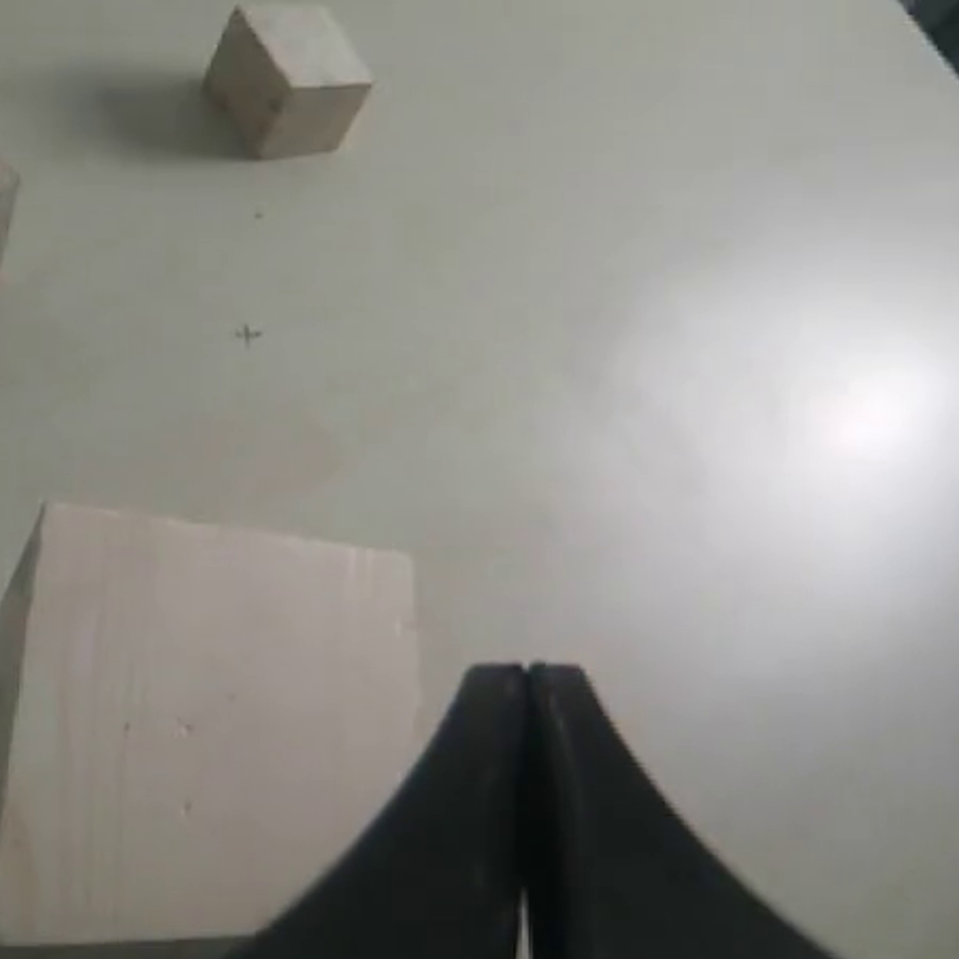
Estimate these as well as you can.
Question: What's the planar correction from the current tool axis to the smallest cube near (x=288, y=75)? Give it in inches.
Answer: left by 3.3 inches; up by 2.7 inches

